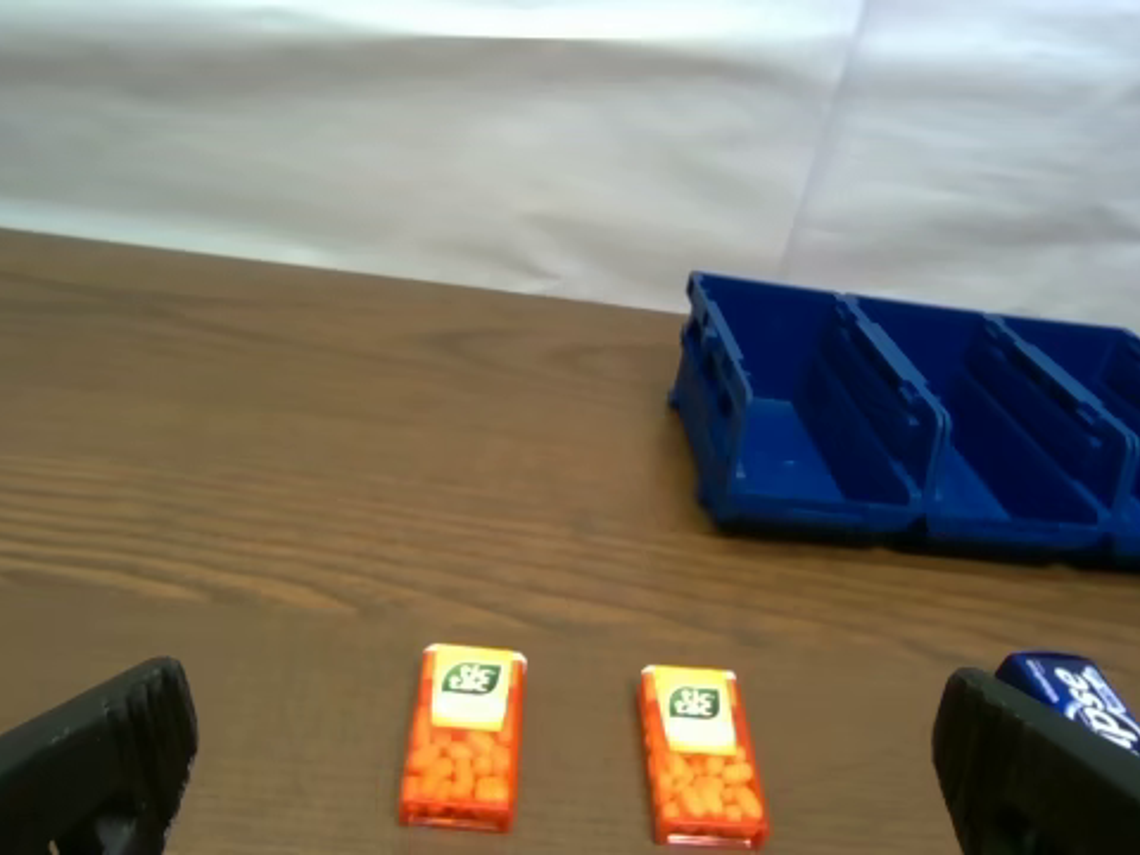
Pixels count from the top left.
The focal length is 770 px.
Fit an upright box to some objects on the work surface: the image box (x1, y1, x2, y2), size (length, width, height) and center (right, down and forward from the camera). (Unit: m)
orange tic tac box: [399, 644, 527, 831]; [0.059, 0.038, 0.015]; [-0.037, 0.108, 0.268] m

